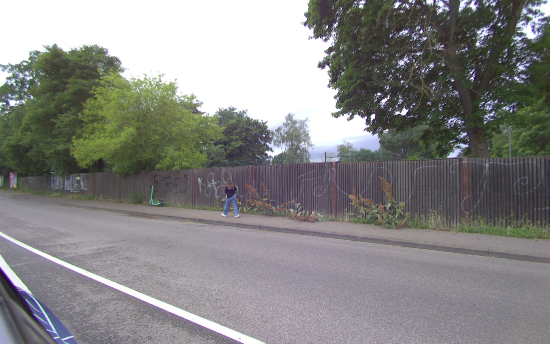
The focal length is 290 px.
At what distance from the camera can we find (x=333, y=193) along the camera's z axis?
10.5 m

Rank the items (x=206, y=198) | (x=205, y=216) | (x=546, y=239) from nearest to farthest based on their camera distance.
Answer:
(x=546, y=239) < (x=205, y=216) < (x=206, y=198)

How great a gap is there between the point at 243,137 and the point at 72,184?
4194 centimetres

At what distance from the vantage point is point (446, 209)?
27.6 ft

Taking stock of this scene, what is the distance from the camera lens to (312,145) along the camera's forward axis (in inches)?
3136

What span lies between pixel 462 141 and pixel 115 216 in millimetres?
21314

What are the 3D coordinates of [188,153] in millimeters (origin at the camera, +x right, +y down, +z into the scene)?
(-4779, -994, 16707)

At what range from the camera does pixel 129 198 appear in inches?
751

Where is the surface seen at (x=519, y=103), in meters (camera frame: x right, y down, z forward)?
(10.34, -2.72, 11.88)

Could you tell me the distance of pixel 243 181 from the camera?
1313cm

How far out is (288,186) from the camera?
1169 cm

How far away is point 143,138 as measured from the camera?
53.5 ft

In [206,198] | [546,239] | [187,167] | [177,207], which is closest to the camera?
[546,239]

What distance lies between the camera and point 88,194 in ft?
74.1

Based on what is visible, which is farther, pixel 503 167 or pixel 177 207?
pixel 177 207

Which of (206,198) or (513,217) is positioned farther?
(206,198)

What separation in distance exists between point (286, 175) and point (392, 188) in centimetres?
419

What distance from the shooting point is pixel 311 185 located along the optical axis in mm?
11049

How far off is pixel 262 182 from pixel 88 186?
17.5 m

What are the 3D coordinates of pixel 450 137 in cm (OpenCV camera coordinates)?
(1166, -215, 1858)

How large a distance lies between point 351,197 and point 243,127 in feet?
187

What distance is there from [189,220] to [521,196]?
10640 millimetres
